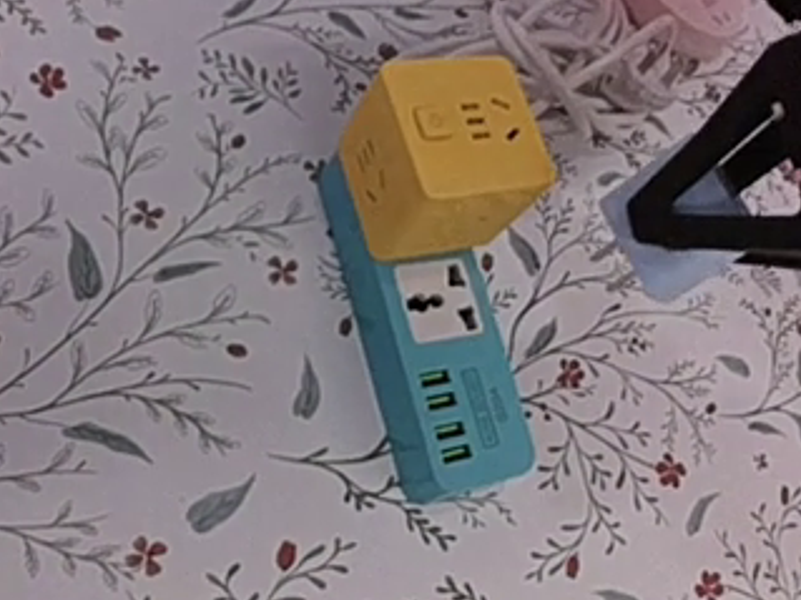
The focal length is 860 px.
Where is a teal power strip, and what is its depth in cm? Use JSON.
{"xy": [428, 330], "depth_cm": 34.3}
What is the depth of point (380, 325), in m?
0.349
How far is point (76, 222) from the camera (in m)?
0.347
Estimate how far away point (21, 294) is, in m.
0.328
